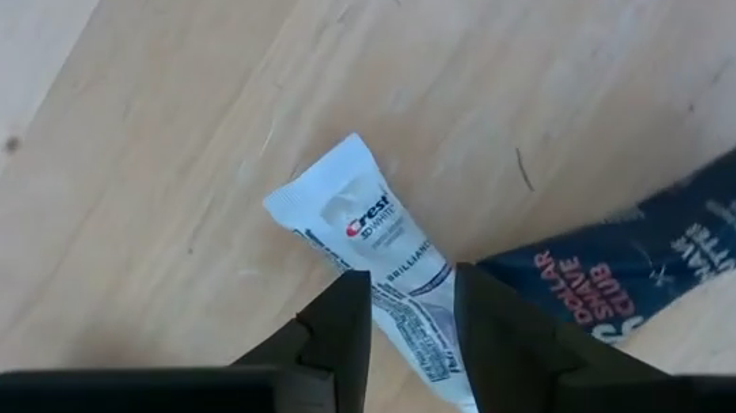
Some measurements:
Query: An instruction says 'move ___ from the dark blue tube at x=603, y=273 to reach the thin white packet at x=337, y=205' in the camera's view. Which word would make it wrong, right or left?
Result: right
Query: If a reach ended at the thin white packet at x=337, y=205 instead of the dark blue tube at x=603, y=273, which way must the arm go to fix it, left or right?
Result: right
